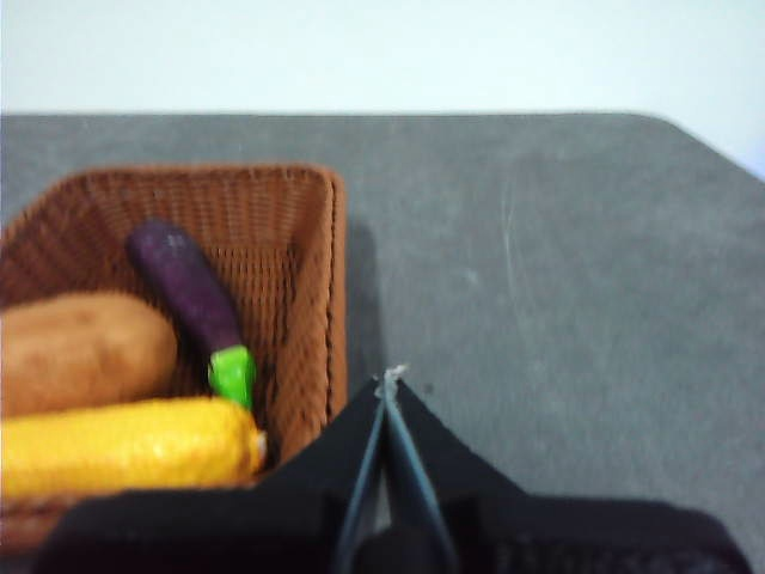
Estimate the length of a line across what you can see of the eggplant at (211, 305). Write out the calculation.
Real span ≈ 3.0 cm
Edges: (180, 326), (229, 294)
Apparent span = √((229 − 180)² + (326 − 294)²) = 59 px
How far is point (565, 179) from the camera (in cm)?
53.7
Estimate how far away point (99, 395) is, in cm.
22.6
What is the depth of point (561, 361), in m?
0.319
